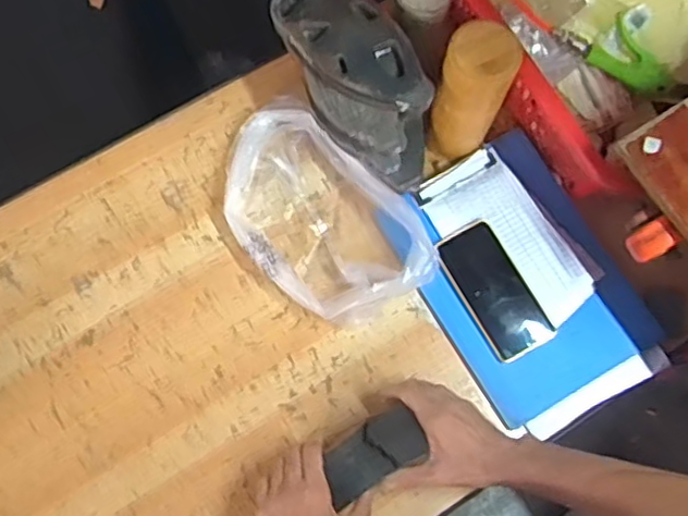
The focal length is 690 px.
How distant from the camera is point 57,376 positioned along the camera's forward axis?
2.688 feet

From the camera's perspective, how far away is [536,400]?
32.16 inches

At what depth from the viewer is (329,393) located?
2.690ft

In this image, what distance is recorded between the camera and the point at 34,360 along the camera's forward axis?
0.82 metres

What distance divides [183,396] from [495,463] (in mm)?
368

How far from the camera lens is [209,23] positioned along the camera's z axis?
187.2cm

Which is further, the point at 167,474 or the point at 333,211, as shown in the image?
the point at 333,211

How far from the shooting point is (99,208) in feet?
2.89

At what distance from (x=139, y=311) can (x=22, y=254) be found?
16.9 centimetres

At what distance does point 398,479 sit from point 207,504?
0.23m

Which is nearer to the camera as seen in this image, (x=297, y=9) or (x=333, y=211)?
(x=297, y=9)

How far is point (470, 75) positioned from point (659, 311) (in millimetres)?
381

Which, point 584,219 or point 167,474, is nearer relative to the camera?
point 167,474

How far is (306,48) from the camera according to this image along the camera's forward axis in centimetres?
77.7

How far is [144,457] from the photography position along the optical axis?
0.80 meters

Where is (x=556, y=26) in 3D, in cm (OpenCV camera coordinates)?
(26.5, -28.8, 85.8)

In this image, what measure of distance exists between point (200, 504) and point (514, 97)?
0.64 meters

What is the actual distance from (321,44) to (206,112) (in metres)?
0.22

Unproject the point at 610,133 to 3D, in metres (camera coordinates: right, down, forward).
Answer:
(0.349, -0.163, 0.904)

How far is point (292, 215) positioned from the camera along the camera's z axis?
0.88 m

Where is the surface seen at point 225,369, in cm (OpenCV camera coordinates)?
(-14.2, 13.4, 82.7)
